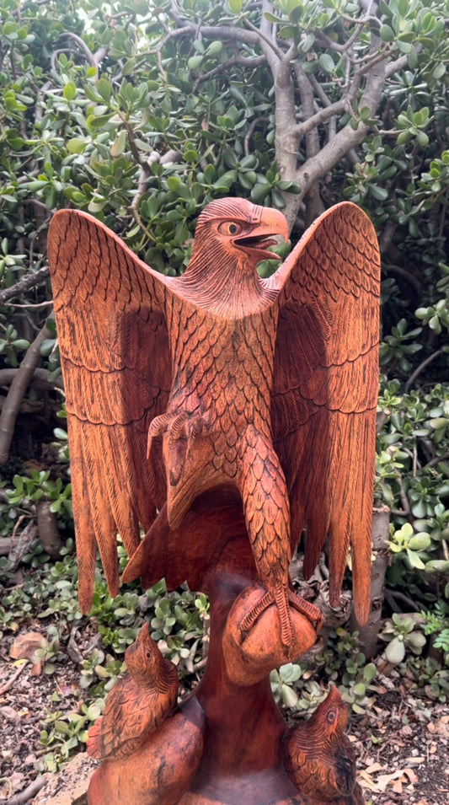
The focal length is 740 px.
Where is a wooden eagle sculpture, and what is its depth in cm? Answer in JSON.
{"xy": [223, 390], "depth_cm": 95.2}
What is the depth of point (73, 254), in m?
0.99
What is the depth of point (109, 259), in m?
0.95
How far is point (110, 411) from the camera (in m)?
1.04
